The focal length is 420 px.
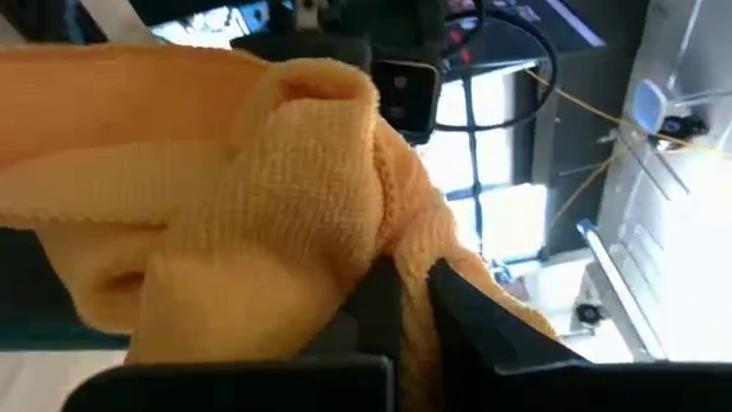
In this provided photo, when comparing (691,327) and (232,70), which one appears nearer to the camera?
(232,70)

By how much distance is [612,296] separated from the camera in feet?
12.91

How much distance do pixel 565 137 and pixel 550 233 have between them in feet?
3.54

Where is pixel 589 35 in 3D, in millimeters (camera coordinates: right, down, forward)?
(568, -434, 1038)

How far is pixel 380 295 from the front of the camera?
81mm

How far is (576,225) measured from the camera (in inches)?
171.77

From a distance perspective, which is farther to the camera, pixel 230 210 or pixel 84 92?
pixel 84 92

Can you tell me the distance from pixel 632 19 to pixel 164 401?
438.0 cm

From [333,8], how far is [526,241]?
4691mm

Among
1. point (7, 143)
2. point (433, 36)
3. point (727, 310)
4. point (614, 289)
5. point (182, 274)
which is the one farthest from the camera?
point (614, 289)

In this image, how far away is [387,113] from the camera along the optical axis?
25.7 cm

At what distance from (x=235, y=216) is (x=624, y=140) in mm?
4564

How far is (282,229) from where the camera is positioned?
102mm

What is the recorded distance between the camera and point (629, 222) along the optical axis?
398.5 cm

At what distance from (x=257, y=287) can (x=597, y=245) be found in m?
4.75

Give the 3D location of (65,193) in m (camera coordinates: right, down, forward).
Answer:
(-0.083, -0.003, 0.118)

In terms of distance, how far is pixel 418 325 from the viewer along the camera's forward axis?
3.40 inches

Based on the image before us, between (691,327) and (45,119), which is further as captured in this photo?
(691,327)

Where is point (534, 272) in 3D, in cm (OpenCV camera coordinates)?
(181.4, 71.5, 444.6)

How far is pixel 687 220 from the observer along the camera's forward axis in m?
3.32

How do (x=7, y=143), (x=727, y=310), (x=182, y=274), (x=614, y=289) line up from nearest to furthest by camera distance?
1. (x=182, y=274)
2. (x=7, y=143)
3. (x=727, y=310)
4. (x=614, y=289)

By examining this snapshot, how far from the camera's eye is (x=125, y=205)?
0.378 feet

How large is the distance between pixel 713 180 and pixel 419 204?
3.94 metres
